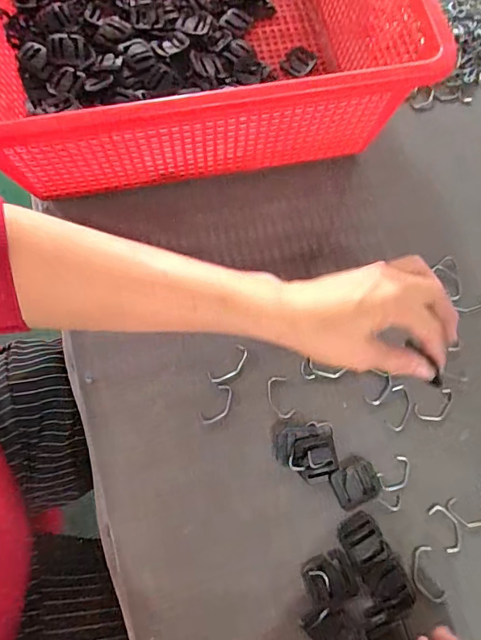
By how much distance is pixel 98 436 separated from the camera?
14.73 inches

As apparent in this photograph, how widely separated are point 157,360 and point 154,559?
0.15m

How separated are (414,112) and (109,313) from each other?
0.38m

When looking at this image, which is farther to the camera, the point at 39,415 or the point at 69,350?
the point at 39,415

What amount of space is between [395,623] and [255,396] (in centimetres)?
19.0

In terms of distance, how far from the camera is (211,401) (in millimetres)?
377

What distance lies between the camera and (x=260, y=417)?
37.3 cm

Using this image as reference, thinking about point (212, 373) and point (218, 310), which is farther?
point (212, 373)

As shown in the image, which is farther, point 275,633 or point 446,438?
point 446,438

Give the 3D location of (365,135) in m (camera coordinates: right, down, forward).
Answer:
(0.114, -0.168, 0.417)

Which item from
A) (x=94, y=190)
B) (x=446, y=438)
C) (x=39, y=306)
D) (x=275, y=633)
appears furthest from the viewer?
(x=94, y=190)

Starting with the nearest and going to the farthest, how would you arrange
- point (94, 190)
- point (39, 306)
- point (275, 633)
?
point (39, 306)
point (275, 633)
point (94, 190)

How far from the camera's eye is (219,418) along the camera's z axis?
37.4 cm

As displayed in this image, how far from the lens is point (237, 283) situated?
0.964 feet

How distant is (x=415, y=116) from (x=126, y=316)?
0.37 m

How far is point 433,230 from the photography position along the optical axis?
1.684 ft

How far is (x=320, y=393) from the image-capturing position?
380 millimetres

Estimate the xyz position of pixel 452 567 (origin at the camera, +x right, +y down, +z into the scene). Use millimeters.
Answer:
(159, 186, 344)

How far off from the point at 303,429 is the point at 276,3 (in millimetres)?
466

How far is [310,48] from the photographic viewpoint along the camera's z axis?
0.49 meters

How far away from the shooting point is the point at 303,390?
0.38 meters

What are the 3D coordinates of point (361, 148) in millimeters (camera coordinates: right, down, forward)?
(115, -163, 436)

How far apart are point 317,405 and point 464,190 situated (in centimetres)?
29.9
